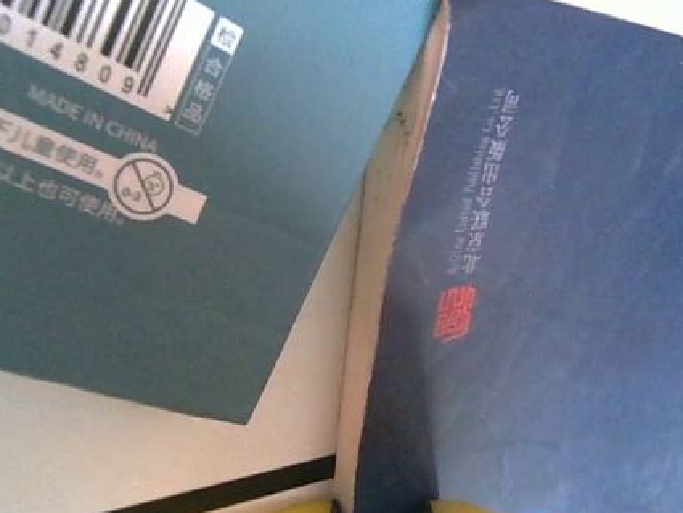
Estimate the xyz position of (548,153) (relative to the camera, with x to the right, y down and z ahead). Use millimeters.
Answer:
(26, -13, 80)

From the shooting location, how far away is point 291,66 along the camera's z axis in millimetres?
64

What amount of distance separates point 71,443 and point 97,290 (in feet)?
0.073

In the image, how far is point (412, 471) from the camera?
8.3 cm

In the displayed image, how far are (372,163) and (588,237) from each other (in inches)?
1.33

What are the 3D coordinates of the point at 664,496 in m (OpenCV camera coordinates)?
(0.057, 0.042, 0.106)

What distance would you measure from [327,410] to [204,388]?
2.2 centimetres

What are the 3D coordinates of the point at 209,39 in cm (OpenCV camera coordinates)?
(-1.2, -2.0, 6.1)

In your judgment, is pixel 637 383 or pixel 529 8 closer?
pixel 529 8

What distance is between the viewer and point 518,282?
0.083 m

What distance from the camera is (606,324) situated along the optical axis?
0.092 metres

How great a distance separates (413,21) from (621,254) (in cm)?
4.7

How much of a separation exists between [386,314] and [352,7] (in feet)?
0.110

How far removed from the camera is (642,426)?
100 mm

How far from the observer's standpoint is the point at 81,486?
0.246 ft

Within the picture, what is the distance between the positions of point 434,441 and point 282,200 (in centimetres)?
3.9

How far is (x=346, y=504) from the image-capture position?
0.268ft

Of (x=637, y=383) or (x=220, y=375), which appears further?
(x=637, y=383)

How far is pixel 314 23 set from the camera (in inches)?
2.51

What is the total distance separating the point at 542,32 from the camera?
0.074 m

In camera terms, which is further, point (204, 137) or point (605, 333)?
point (605, 333)
